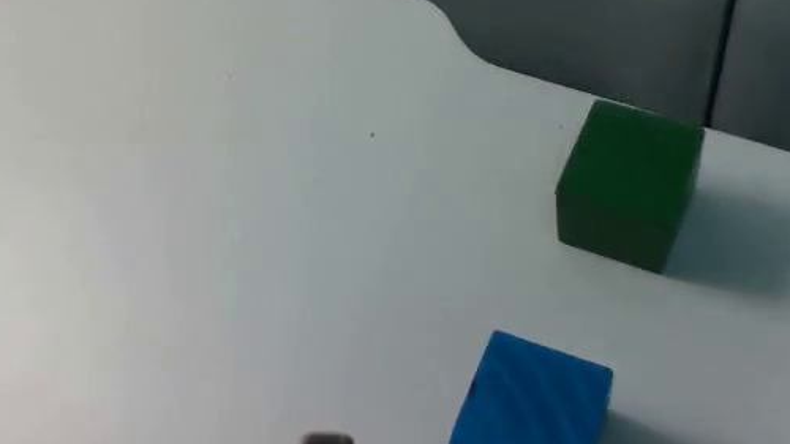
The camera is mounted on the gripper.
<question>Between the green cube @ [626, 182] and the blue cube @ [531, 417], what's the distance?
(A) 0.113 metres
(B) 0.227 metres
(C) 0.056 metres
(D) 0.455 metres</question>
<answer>A</answer>
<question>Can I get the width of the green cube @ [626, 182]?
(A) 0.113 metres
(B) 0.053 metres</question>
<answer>B</answer>
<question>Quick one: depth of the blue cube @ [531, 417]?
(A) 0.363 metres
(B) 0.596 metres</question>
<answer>A</answer>
